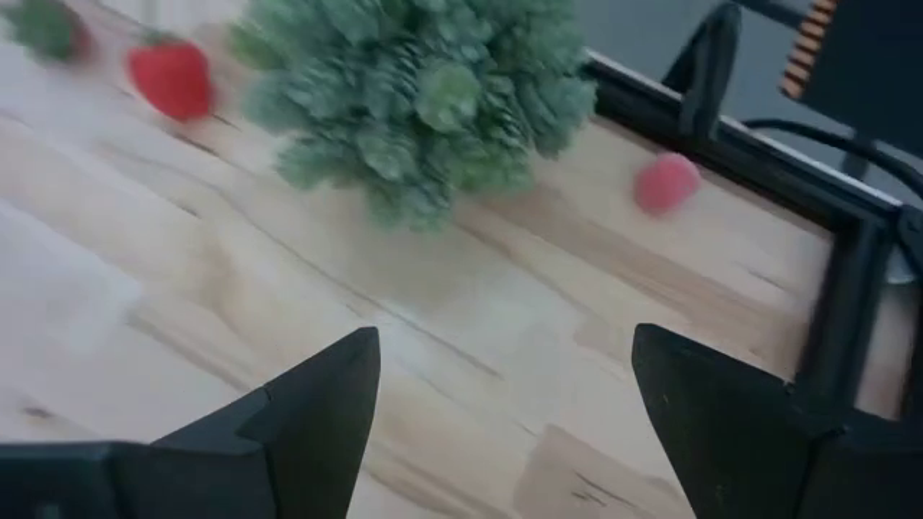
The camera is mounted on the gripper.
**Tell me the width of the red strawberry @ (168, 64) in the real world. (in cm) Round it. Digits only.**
4

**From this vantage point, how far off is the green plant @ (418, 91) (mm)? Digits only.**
147

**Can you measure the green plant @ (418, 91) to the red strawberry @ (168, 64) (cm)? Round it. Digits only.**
19

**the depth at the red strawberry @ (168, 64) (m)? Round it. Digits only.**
0.25

